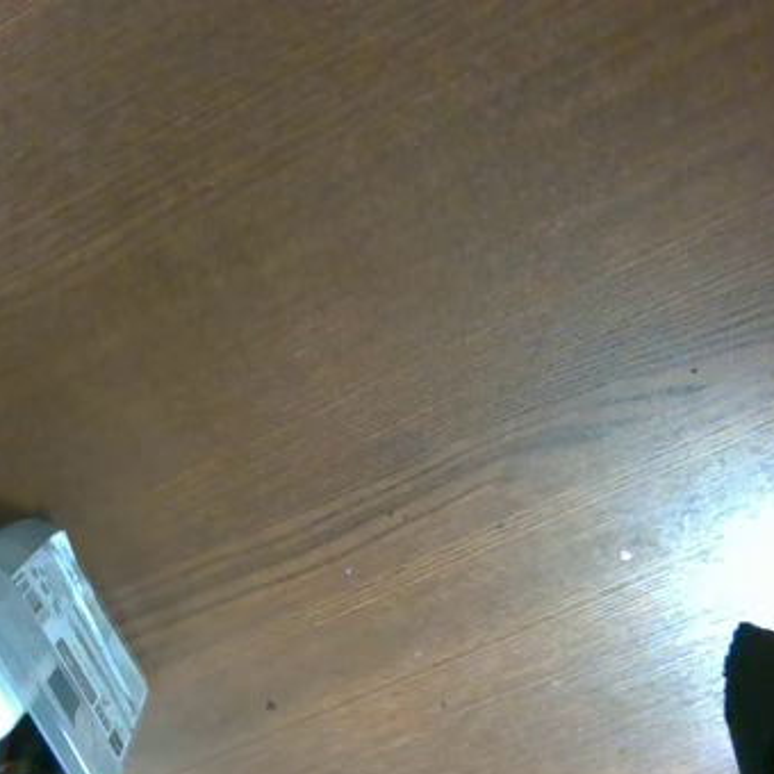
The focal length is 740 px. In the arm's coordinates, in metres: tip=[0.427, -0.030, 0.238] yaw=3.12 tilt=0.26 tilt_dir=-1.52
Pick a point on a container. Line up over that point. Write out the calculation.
Container: at (1, 595)
Where the gripper would land: (330, 391)
Gap right in the picture ~ -0.122 m
Gap up in the picture ~ -0.066 m
Picture right, in the arm's axes = (cos(yaw), sin(yaw)) = (cos(3.12), sin(3.12)) = (-1.000, 0.022)
Picture up, in the arm's axes = (-sin(yaw), cos(yaw)) = (-0.022, -1.000)
Move = gap right * picture right + gap up * picture up = -0.122 * (-1.000, 0.022) + (-0.066) * (-0.022, -1.000) = (0.123, 0.063) m
Target = tip + move = (0.427, -0.030) + (0.123, 0.063) = (0.550, 0.033) m
Length of the move = sqrt(0.123**2 + 0.063**2) = 0.138 m
Lined up to begin with (within 0.02 m)? 0.138 >= 0.02, so no
